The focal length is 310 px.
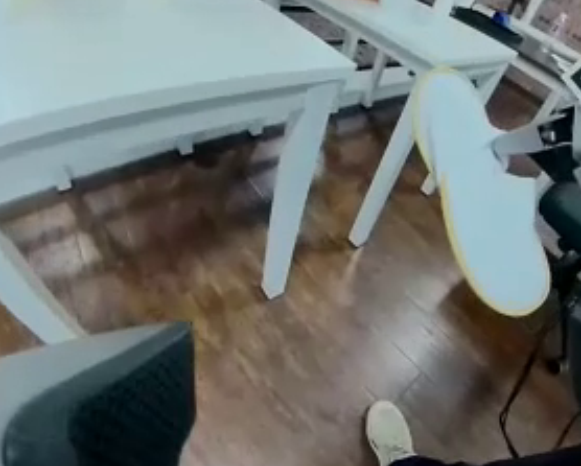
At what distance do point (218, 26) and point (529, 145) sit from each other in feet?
1.659

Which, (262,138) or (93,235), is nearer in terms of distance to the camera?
(93,235)

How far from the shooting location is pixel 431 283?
114.6cm

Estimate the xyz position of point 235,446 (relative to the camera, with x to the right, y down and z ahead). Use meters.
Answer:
(-0.164, 0.554, 0.800)

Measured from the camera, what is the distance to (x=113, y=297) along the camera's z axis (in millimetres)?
993

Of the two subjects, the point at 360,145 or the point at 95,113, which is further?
the point at 360,145

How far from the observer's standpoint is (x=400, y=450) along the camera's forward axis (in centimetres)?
75.9

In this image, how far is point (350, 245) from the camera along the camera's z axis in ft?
3.984

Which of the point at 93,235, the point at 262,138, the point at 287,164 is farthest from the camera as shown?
the point at 262,138

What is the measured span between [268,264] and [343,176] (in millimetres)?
701

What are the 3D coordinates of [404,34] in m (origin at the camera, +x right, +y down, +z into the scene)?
(0.267, -0.494, 0.648)

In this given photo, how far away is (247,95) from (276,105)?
0.059 m

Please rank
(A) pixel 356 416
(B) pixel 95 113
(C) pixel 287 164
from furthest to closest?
1. (A) pixel 356 416
2. (C) pixel 287 164
3. (B) pixel 95 113

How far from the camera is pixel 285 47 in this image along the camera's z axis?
45.2 centimetres

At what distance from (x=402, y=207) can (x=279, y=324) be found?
754mm

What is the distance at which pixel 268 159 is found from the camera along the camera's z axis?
145.7 cm

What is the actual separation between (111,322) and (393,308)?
2.936ft

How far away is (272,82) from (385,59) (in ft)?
5.184

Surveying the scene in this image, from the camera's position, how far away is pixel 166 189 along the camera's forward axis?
1.281m

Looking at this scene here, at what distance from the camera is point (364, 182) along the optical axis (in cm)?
144.0

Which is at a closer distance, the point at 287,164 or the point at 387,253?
the point at 287,164

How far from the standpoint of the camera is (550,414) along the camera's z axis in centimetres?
84.9

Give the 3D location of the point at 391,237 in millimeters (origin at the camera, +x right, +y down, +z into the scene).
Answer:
(411, 26, 1262)
